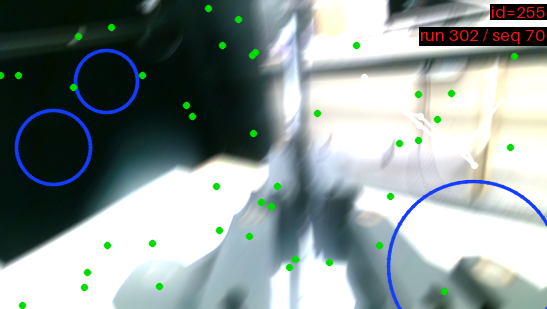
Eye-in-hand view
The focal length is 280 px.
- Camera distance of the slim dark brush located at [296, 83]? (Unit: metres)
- Around 0.09 metres.
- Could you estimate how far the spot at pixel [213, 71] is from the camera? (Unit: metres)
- Around 1.41 metres.
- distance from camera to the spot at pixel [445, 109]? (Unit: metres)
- Around 1.19 metres.
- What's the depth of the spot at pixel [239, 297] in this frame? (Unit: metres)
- Around 0.05 metres.
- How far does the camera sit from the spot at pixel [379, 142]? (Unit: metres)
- Around 1.44 metres.
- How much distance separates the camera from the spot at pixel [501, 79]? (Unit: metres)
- Around 1.05 metres.
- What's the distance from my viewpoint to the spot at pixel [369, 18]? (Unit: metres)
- Around 2.24 metres.
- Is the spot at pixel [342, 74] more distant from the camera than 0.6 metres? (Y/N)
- Y.
